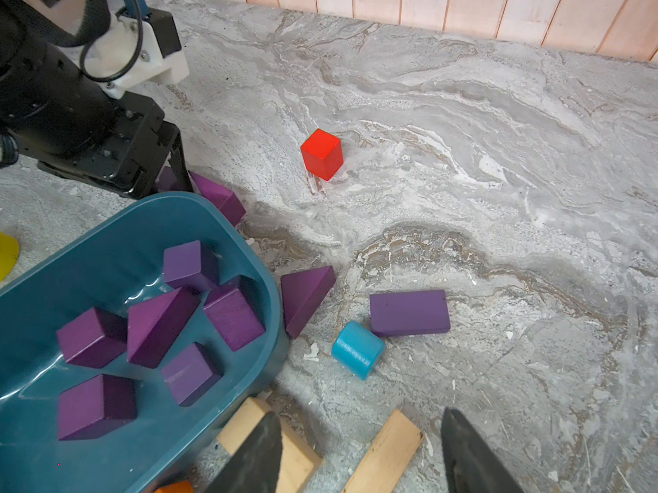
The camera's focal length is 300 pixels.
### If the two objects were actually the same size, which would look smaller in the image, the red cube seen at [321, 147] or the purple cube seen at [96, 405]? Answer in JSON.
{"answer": "the red cube"}

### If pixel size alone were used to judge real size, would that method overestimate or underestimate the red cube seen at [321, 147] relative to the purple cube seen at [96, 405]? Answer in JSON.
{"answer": "underestimate"}

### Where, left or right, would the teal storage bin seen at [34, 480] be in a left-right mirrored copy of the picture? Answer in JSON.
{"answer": "right"}

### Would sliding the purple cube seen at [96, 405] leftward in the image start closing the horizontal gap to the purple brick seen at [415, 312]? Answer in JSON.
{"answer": "no"}

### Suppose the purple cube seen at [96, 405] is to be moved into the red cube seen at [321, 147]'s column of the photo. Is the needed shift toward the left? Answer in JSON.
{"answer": "no"}

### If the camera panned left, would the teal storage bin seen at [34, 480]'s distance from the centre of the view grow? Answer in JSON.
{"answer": "no"}

